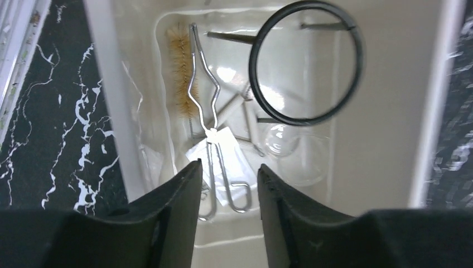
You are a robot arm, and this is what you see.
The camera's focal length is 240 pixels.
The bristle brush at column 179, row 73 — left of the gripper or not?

Yes.

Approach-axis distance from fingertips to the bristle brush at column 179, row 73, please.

Roughly 5.5 inches.

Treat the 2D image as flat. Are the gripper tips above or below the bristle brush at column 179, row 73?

Below.

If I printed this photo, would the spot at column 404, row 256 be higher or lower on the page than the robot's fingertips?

Lower.

